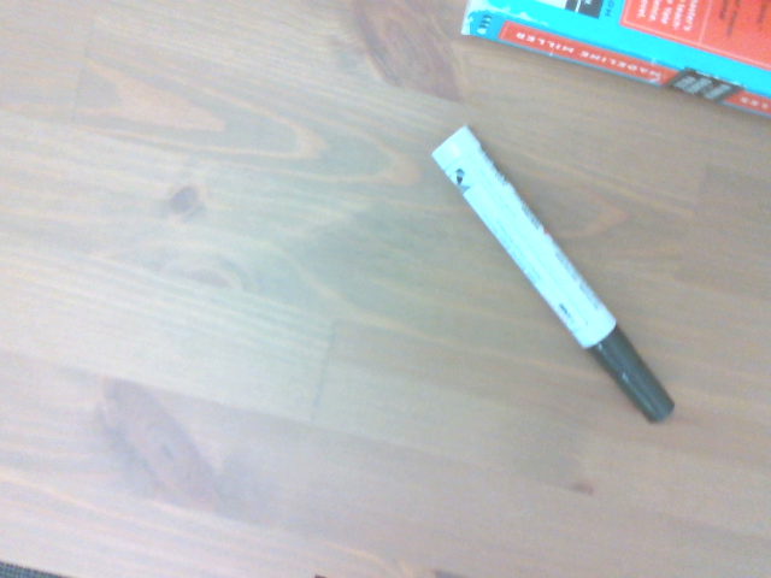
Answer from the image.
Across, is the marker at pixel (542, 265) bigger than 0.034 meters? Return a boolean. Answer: False
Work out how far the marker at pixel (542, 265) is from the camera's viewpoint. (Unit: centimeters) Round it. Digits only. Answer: 28
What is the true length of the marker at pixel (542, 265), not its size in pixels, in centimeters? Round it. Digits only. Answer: 14
